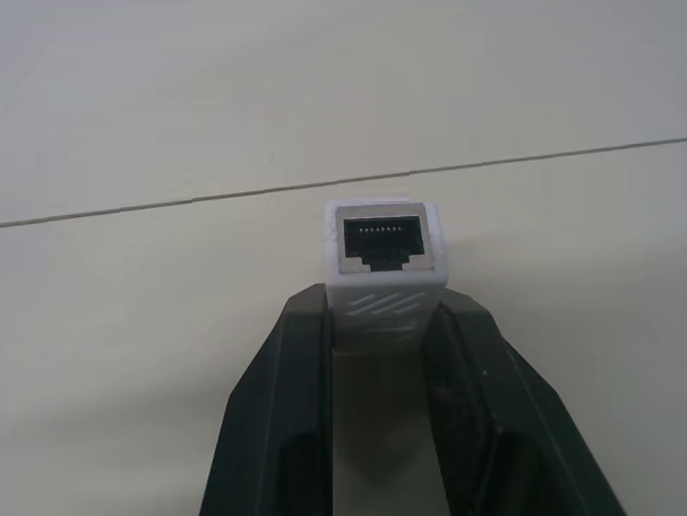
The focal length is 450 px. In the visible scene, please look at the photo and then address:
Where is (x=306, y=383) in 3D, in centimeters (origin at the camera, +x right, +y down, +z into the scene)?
(-0.5, 1.8, 6.4)

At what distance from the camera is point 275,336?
0.241ft

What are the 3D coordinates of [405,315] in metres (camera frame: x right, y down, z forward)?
(0.011, 0.011, 0.083)

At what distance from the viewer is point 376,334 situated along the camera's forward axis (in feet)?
0.288

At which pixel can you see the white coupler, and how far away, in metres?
(384,267), 0.077 metres

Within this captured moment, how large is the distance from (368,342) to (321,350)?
0.072ft

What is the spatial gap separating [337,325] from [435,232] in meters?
0.025

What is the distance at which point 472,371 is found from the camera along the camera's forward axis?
6.6 cm

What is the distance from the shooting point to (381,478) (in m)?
0.081

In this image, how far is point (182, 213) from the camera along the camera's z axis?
0.408ft

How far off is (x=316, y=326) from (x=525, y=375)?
0.033 meters

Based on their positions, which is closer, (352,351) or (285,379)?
(285,379)

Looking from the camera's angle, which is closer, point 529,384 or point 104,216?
point 529,384

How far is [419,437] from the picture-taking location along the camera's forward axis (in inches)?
3.36

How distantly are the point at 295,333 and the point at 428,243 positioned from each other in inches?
1.08

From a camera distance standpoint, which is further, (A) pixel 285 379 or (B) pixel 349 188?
(B) pixel 349 188

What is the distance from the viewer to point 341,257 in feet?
0.257

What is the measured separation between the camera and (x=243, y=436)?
60 mm
